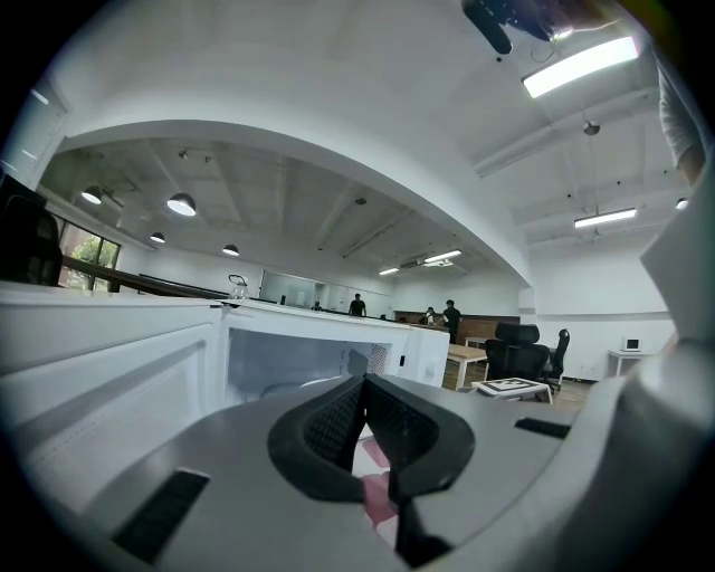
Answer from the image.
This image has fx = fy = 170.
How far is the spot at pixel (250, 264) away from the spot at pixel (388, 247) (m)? 4.22
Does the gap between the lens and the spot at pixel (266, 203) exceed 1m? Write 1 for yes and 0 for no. 1
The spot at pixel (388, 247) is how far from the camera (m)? 4.83
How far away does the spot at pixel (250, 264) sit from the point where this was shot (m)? 4.64
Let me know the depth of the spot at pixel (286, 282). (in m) 5.13
